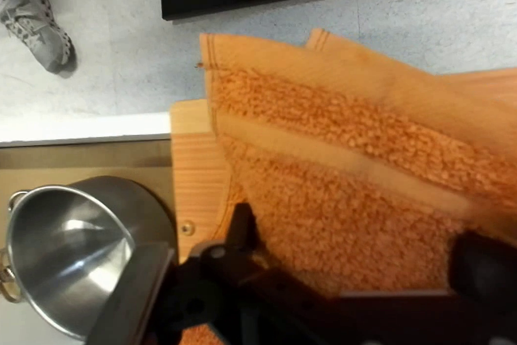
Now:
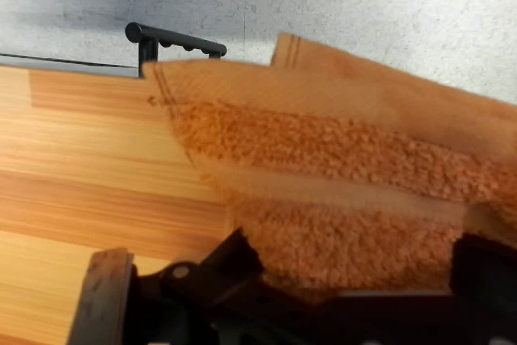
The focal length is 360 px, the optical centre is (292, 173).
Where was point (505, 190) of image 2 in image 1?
moved
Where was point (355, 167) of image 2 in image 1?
moved
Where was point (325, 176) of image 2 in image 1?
moved
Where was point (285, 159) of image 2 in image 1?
moved
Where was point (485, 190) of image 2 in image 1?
moved
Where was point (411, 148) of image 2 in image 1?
moved
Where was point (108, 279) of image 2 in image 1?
on the gripper
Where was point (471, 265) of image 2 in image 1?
moved
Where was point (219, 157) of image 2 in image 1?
moved
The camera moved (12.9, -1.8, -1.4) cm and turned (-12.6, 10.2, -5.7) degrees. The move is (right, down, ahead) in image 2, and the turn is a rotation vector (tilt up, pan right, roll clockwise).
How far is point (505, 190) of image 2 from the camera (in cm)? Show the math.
In image 1: it moved, so can't triangulate
Estimated depth: about 11.4 cm
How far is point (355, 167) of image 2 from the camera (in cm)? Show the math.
In image 1: it moved, so can't triangulate
Estimated depth: about 11.9 cm
